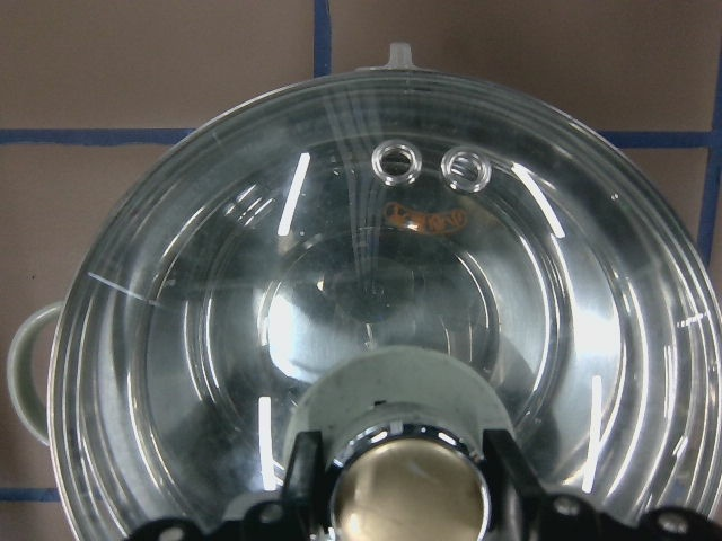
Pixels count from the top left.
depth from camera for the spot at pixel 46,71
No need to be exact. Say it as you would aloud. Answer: three hundred nine millimetres
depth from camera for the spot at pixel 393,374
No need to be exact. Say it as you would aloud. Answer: one hundred fifty-six millimetres
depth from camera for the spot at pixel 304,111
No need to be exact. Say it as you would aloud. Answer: one hundred eighty-seven millimetres
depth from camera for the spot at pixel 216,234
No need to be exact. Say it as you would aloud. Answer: two hundred five millimetres
